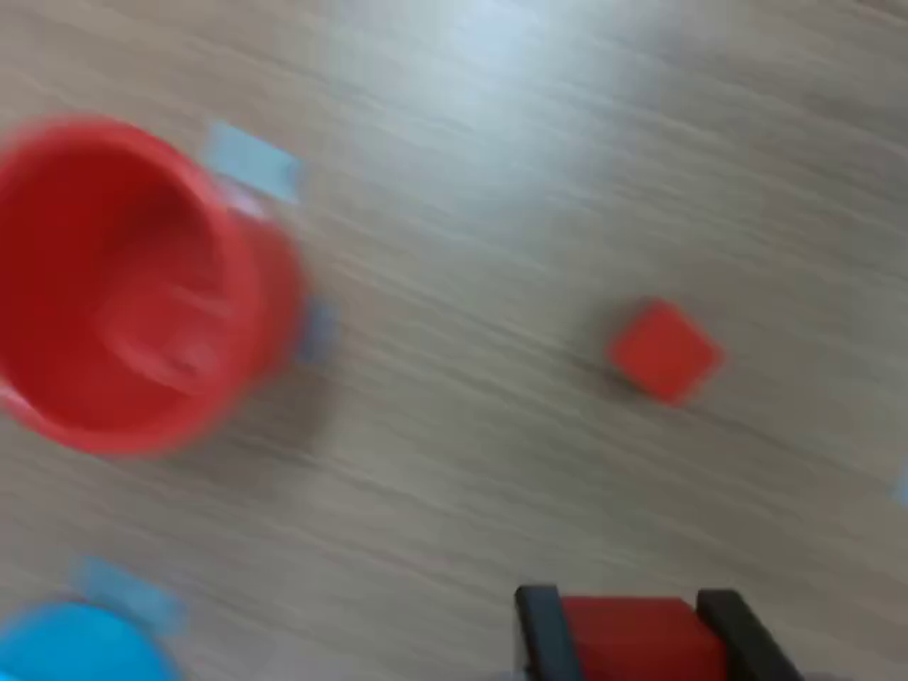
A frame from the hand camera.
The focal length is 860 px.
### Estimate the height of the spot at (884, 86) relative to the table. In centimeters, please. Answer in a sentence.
Measured up from the table, the spot at (884, 86) is at 0.0 cm.

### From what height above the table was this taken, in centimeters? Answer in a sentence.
The lens's height over the table is 30.8 cm.

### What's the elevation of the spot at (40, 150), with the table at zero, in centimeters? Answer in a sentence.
Measured up from the table, the spot at (40, 150) is at 7.4 cm.

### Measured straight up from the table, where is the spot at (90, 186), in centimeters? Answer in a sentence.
Measured up from the table, the spot at (90, 186) is at 4.5 cm.

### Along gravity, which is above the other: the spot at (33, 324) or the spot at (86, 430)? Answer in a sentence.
The one that's higher is the spot at (86, 430).

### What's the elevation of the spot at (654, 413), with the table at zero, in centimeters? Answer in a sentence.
Measured up from the table, the spot at (654, 413) is at 0.0 cm.

